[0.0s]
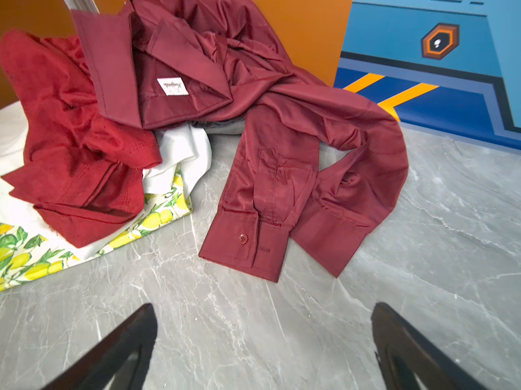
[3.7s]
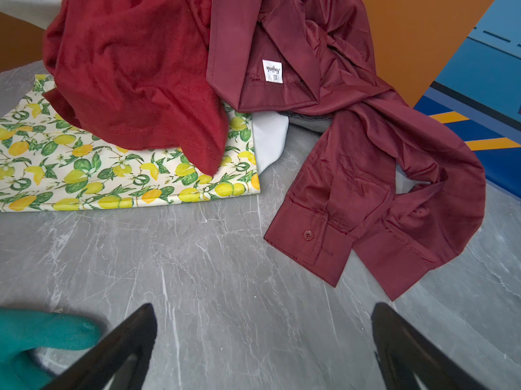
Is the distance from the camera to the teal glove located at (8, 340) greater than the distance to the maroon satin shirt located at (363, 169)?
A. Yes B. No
B
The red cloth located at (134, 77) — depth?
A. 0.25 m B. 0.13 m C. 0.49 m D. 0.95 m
A
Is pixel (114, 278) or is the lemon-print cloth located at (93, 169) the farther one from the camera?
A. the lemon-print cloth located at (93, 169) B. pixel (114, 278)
A
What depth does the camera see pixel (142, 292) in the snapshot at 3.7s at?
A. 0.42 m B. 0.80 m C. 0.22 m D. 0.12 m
C
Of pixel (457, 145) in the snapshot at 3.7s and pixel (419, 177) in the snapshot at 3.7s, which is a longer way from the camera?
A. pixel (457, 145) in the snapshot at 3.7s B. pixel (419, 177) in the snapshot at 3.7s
B
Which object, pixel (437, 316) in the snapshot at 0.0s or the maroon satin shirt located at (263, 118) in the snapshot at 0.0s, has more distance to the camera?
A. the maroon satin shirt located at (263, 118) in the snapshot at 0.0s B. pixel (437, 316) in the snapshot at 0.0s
A
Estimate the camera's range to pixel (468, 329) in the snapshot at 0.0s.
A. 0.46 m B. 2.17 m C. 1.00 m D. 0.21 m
D
